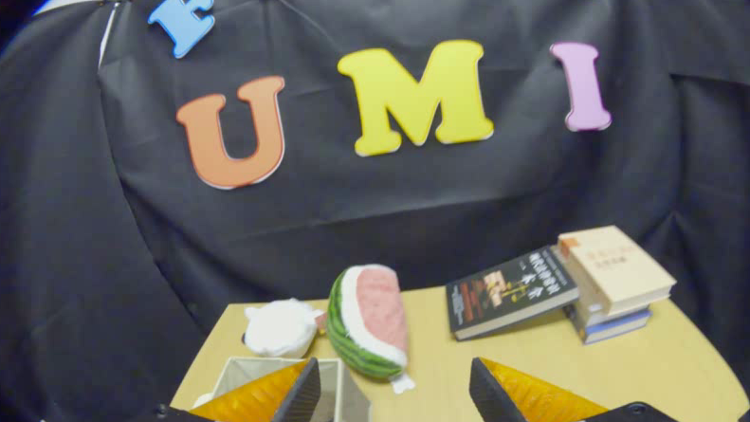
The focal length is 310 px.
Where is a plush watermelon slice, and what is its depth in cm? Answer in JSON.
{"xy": [368, 326], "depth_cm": 49.7}
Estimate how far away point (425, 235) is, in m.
0.83
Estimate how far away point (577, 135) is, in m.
0.73
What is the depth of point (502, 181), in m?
0.78
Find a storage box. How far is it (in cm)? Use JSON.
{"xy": [342, 394], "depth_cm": 32.5}
